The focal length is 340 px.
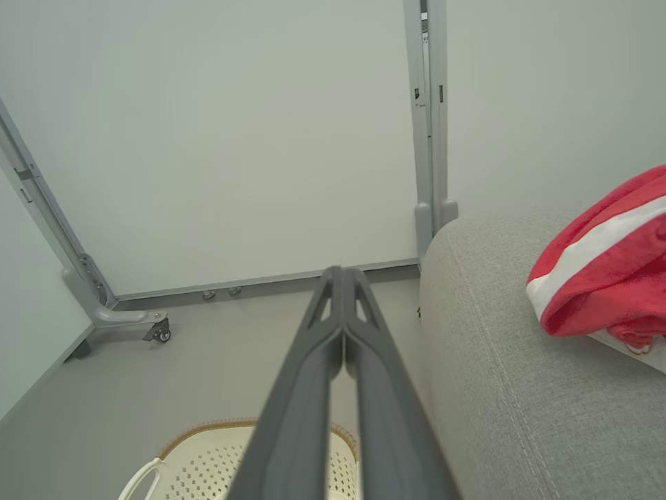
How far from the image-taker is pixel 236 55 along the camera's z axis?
70.7 centimetres

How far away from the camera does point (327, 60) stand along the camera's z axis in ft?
2.320

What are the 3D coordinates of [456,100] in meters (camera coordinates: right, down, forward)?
(0.266, -0.323, 0.731)

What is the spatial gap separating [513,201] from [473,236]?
0.452 metres

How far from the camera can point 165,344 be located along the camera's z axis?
91.8cm

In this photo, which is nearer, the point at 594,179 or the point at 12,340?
the point at 12,340

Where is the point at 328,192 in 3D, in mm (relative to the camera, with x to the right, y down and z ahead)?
(-11, -141, 847)

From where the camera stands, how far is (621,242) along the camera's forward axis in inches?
8.72

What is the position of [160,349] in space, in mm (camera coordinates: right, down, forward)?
(-462, 268, 900)

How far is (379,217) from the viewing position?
872 mm

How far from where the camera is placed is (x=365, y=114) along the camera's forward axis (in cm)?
75.5

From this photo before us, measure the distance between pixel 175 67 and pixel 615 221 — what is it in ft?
2.679

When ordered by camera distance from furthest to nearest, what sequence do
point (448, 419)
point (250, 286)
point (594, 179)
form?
point (250, 286) > point (594, 179) > point (448, 419)

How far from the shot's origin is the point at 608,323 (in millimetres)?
217

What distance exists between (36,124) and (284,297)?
0.759 metres

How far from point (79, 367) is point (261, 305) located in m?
0.515

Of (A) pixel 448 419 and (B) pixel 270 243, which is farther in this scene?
(B) pixel 270 243

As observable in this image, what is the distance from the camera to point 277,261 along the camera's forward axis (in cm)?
94.7

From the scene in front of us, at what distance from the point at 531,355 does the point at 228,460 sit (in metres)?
0.459

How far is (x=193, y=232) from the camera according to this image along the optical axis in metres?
0.916

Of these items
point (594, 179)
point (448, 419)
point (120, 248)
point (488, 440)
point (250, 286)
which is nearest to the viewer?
point (488, 440)

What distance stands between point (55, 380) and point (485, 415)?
3.509 ft

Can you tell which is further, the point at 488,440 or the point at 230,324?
the point at 230,324
